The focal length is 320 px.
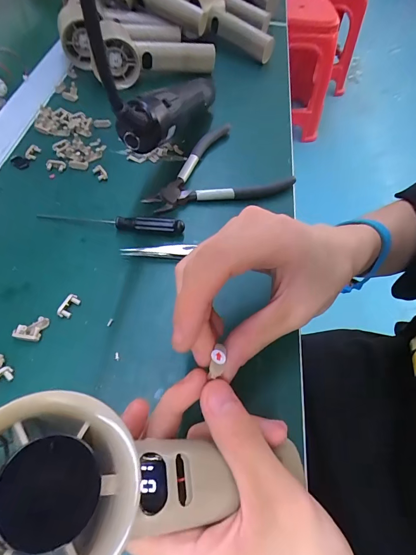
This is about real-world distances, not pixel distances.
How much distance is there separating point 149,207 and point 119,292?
93 mm

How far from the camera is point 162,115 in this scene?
236mm

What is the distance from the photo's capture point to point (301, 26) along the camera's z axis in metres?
1.253

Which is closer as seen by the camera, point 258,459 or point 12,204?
point 258,459

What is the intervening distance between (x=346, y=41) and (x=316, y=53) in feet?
1.472

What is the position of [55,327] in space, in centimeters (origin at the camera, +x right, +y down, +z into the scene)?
(-11.4, 3.8, 23.9)

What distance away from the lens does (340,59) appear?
1.725 m

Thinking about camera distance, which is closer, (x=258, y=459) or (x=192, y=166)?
(x=258, y=459)

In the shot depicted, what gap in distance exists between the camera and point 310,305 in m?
0.184

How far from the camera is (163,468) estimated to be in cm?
13.3

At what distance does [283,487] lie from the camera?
0.136 metres

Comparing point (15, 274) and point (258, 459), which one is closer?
point (258, 459)

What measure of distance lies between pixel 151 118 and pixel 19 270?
16.2 cm

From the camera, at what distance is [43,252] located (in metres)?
0.275

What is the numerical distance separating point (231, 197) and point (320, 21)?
59.78 inches

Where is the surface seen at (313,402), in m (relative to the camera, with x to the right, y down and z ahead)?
(0.118, 0.140, 0.356)

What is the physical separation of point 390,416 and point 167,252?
28.5 centimetres

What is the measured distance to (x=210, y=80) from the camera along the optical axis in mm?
459

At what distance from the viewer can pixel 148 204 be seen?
0.999ft

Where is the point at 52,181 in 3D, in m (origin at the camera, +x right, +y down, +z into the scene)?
(-0.154, -0.095, 0.315)

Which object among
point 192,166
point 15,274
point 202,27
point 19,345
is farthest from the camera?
point 202,27

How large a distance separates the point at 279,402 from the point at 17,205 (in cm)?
28.6

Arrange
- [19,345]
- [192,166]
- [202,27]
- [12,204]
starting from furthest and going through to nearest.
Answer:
[202,27], [192,166], [12,204], [19,345]
